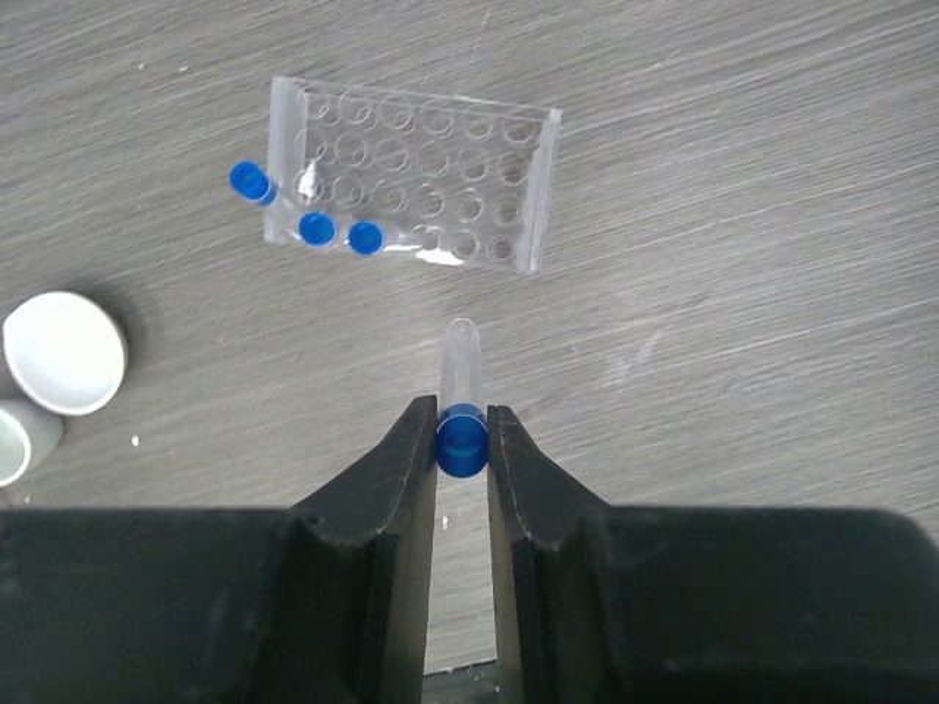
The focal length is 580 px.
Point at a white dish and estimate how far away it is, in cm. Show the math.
Location: (63, 345)
Opposite edges: (19, 307), (110, 398)
Size in pixels = √((110 − 19)² + (398 − 307)²) = 129 px
Real size ≈ 6.4 cm
Distance from the camera = focal length × real size / size in pixels = 580 × 6.4 / 129 = 28.8 cm
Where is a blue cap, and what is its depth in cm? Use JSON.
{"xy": [367, 238], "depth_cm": 21.9}
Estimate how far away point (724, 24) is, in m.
0.278
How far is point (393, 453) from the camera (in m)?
0.105
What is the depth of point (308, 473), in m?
0.331
